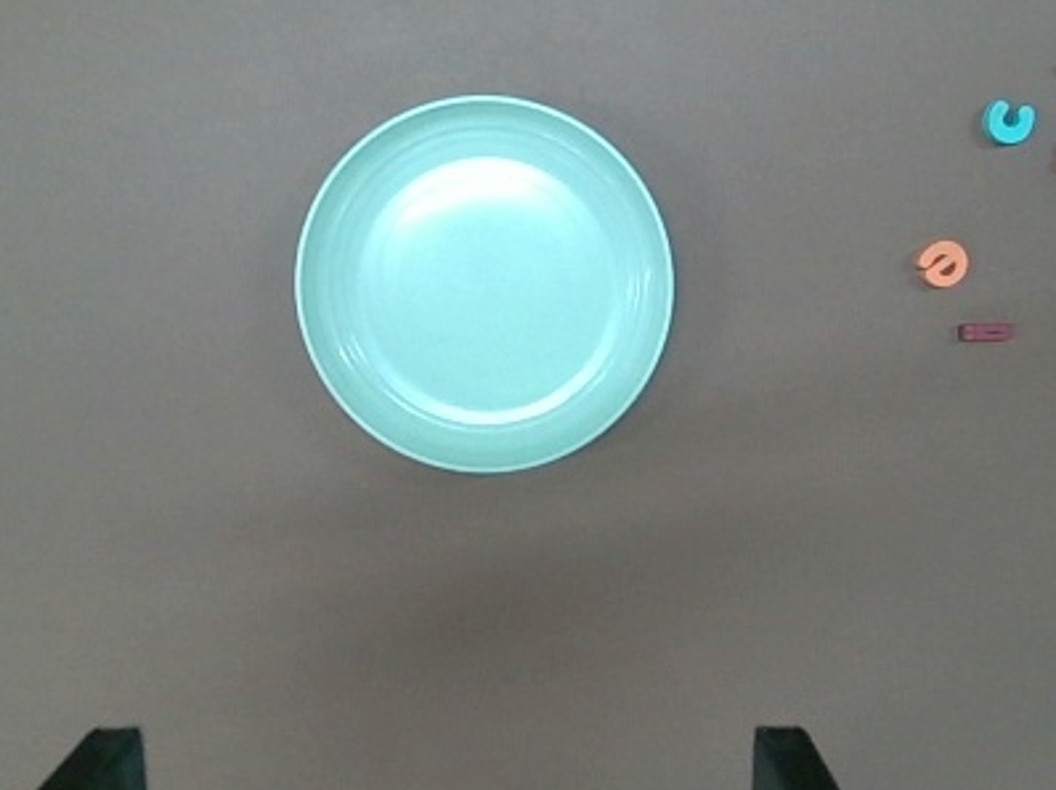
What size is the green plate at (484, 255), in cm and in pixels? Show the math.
True size ≈ 19.9 cm
Edge pixels: (350, 150), (617, 416)
Size in the image = √((617 − 350)² + (416 − 150)²) = 377 px
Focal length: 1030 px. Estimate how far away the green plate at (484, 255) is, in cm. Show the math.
Distance = focal length × true size ÷ size in the image = 1030 × 19.9 ÷ 377 = 54.4 cm
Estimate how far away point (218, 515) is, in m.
0.579
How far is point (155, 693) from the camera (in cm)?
59.3
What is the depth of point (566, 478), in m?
0.578
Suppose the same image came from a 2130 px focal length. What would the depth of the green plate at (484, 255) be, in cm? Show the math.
Distance = focal length × true size ÷ size in the image = 2130 × 19.9 ÷ 377 = 112.4 cm
